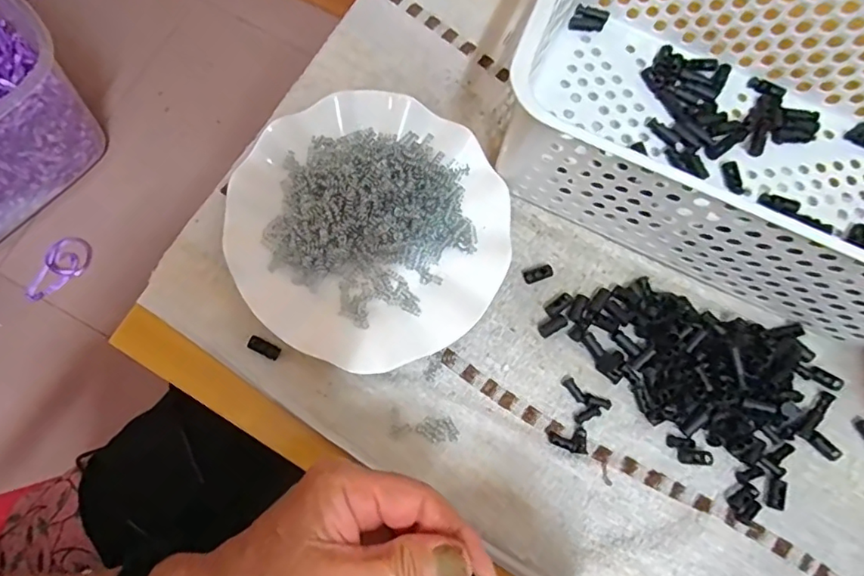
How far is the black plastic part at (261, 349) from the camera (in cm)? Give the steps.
Edge pixels: (248, 339), (279, 355)
True size ≈ 2.3 cm
Size in the image = √((279 - 248)² + (355 - 339)²) = 35 px
Focal length ≈ 540 px
Distance from the camera = focal length × true size / size in the image = 540 × 2.3 / 35 = 35.5 cm
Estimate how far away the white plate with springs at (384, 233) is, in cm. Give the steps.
Edge pixels: (221, 235), (510, 235)
True size ≈ 19.4 cm
Size in the image = 510 - 221 = 289 px
Distance from the camera = focal length × true size / size in the image = 540 × 19.4 / 289 = 36.2 cm
